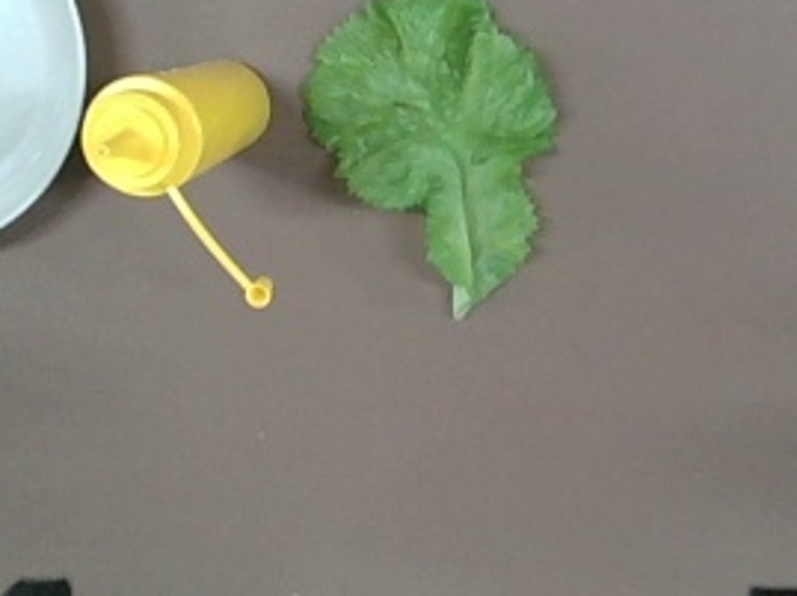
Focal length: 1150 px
[request] Compared with the green lettuce leaf, which side is the yellow squeeze bottle on in the image, left or right?
[reply] left
[request] Is the green lettuce leaf less than 7 cm wide from edge to edge? Reply YES or NO.
[reply] NO.
